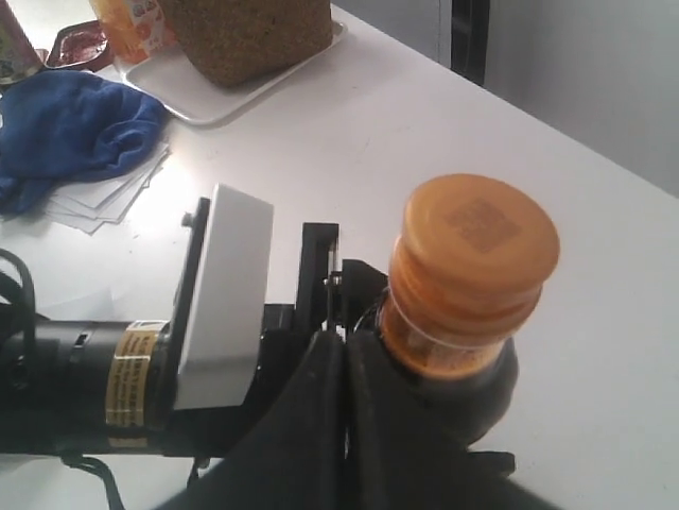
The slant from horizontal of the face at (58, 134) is 23 deg.
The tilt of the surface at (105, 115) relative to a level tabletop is 55 deg.
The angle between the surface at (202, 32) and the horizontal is 86 deg.
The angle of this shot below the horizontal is 50 deg.
